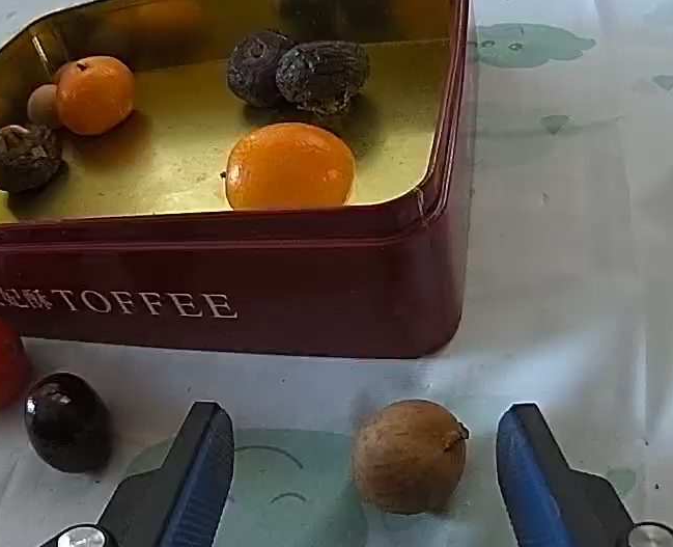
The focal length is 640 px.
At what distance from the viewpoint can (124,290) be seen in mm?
173

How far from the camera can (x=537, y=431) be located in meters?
0.10

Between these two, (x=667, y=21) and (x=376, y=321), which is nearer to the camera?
(x=376, y=321)

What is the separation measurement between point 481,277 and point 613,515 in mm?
108

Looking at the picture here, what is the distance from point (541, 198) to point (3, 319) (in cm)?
18.9

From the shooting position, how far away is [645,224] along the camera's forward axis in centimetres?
18.3

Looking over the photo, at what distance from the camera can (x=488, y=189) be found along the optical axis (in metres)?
0.21

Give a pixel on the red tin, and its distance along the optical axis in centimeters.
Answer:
[159,298], 17.3 centimeters

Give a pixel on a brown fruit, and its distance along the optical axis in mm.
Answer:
(410,455), 129 mm

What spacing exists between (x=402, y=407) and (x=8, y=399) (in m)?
0.13

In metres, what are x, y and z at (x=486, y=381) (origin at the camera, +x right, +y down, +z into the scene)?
(0.038, 0.028, 0.159)

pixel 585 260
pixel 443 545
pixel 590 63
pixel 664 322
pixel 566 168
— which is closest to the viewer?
pixel 443 545

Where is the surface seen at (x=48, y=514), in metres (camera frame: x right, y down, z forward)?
(-0.081, 0.067, 0.157)

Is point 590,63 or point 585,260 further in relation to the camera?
point 590,63

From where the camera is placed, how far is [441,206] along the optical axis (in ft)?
0.47

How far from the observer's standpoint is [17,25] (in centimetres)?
49.6

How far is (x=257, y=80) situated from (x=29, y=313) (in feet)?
0.46

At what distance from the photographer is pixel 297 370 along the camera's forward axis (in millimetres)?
176

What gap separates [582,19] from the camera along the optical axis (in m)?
0.28
